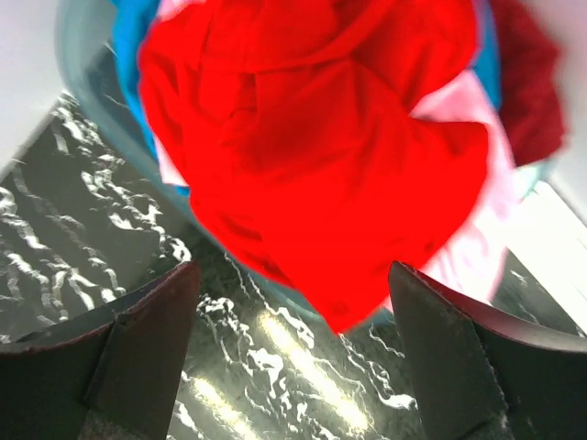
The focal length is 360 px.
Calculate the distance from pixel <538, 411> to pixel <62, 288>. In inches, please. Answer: 18.5 inches
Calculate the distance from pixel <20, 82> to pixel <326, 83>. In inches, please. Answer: 12.1 inches
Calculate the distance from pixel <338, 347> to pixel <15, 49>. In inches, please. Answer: 15.5 inches
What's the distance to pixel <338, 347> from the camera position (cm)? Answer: 36.6 centimeters
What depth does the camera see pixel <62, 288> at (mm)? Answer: 410 millimeters
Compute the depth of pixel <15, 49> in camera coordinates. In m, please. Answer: 0.294 meters
